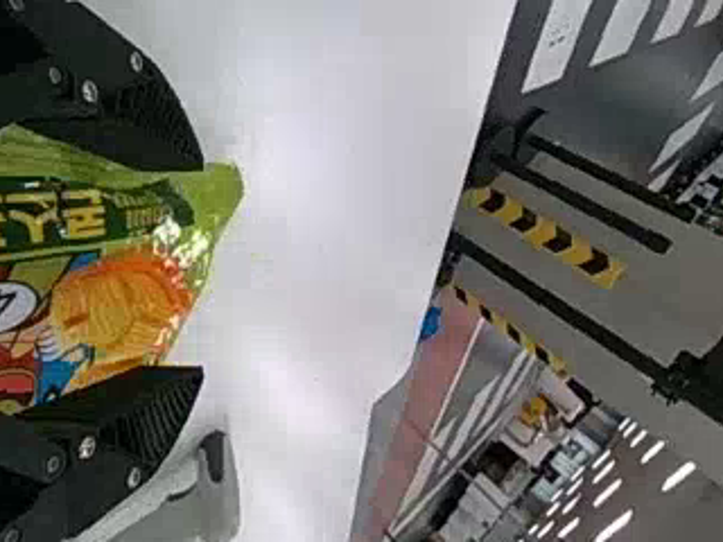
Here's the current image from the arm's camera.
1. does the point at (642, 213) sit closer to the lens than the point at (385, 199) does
no
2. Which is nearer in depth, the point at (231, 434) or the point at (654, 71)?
the point at (231, 434)
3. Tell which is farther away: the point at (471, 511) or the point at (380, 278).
the point at (471, 511)
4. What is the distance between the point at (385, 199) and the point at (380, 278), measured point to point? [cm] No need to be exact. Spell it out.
twelve centimetres
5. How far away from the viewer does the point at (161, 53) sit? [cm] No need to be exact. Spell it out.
twenty-four centimetres
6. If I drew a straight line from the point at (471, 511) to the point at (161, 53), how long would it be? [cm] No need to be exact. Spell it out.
one thousand seventy-nine centimetres
